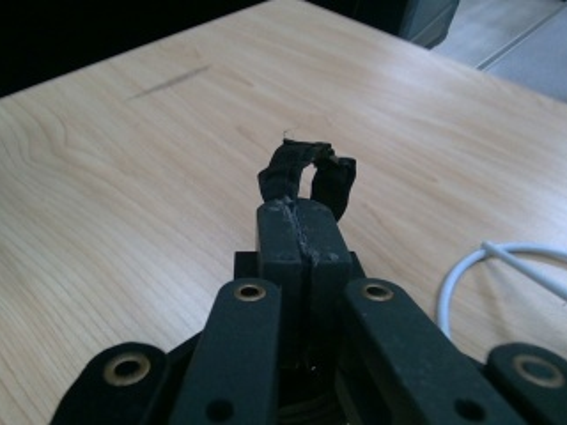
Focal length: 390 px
**Of the two, point [440, 140] and point [179, 248], which is closest to the camera?**
point [179, 248]

**Find the distance between point [546, 77] and the camera.**
70.3 inches

**Tell me how far it is between point [458, 149] and point [349, 231].**
5.1 inches

**Measure point [511, 186] to point [546, 77], straight line.**
75.0 inches

